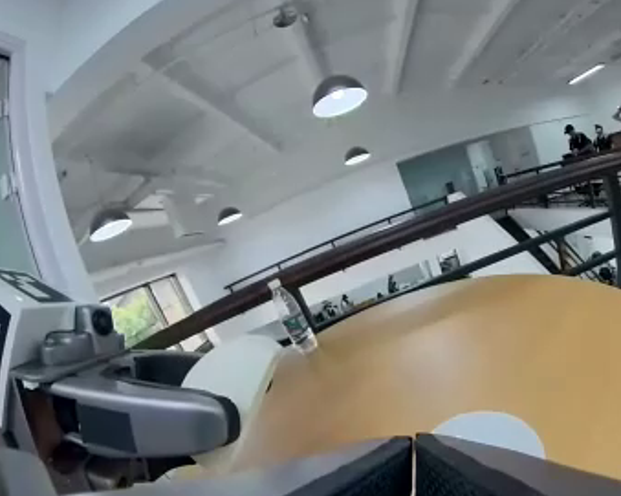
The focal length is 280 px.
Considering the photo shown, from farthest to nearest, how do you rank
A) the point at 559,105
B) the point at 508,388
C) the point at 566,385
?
1. the point at 559,105
2. the point at 508,388
3. the point at 566,385

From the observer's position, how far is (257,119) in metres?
5.243

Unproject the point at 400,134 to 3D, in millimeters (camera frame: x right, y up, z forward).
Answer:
(1828, 2582, 5868)

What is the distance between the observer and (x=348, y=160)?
213.87 inches

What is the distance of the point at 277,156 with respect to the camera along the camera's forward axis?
6.421 metres

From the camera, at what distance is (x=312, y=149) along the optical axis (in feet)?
20.562

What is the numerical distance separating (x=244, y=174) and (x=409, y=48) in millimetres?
4197

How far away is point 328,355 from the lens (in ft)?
2.335

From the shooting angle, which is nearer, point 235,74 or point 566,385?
point 566,385

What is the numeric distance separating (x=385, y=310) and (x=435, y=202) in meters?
5.786

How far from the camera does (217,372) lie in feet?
0.480

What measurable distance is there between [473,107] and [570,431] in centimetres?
711.1

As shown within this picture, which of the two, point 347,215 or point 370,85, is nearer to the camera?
point 370,85

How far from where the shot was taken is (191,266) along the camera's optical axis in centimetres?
709.4

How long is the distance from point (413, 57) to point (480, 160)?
280.2 cm

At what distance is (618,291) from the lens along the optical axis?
299 mm

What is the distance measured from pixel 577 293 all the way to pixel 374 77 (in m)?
5.894

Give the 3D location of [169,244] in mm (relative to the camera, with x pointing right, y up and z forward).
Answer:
(-2855, 129, 5833)

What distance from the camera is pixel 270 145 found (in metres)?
5.915

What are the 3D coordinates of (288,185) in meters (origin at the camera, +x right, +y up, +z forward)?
(-0.512, 1.383, 6.511)

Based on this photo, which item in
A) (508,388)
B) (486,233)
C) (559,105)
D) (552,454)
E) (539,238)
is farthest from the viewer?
(559,105)

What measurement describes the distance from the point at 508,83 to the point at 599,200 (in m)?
3.868

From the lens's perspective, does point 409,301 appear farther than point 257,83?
No
